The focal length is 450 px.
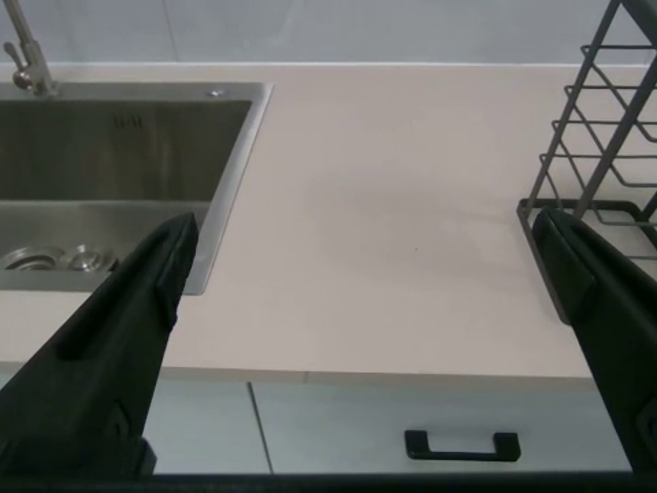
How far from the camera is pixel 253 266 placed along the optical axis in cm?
40.1

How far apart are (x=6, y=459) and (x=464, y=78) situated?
2.473 ft

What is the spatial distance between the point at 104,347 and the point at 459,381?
0.939ft

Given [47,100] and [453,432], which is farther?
[47,100]

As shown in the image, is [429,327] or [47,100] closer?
[429,327]

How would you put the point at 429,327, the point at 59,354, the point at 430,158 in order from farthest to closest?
the point at 430,158 → the point at 429,327 → the point at 59,354

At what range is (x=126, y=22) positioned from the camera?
718mm

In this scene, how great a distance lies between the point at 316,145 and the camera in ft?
1.807

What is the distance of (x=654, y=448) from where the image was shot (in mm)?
79

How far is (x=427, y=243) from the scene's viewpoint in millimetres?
419

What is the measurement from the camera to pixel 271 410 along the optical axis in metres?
0.382

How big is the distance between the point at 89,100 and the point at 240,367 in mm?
520

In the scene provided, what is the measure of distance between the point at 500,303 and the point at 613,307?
0.289 m

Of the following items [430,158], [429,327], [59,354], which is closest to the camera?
[59,354]

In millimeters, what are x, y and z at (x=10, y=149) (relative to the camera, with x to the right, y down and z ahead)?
(-485, -147, 690)

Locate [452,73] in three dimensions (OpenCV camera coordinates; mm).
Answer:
(201, -279, 719)

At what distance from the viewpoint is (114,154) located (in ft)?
2.263

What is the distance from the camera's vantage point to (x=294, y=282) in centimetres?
38.5

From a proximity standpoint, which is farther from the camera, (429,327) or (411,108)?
(411,108)

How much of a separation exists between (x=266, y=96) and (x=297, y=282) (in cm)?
36.6

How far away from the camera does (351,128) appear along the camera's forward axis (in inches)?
22.92

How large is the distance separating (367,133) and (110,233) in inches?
16.31

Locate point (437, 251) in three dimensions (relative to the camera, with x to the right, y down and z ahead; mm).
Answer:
(101, 4, 411)
